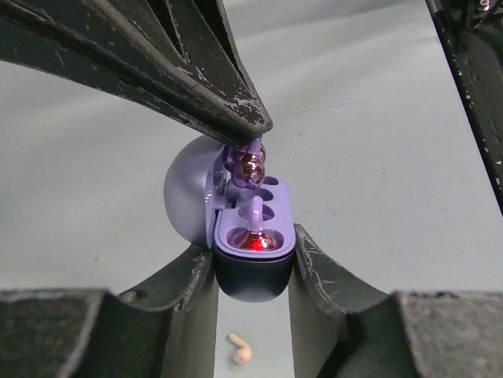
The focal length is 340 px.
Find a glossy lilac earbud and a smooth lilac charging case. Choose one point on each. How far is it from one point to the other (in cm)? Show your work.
Glossy lilac earbud: pixel (253, 239), depth ~ 10.9 cm
Smooth lilac charging case: pixel (207, 205), depth ~ 11.1 cm
Difference across the image ~ 1.9 cm
Depth difference = 11.1 - 10.9 = 0.2 cm
Straight-line distance = sqrt(difference across the image**2 + depth difference**2) = sqrt(1.9**2 + 0.2**2) = 1.9 cm
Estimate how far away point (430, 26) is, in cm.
42.3
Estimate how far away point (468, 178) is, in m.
0.348
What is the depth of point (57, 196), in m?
0.466
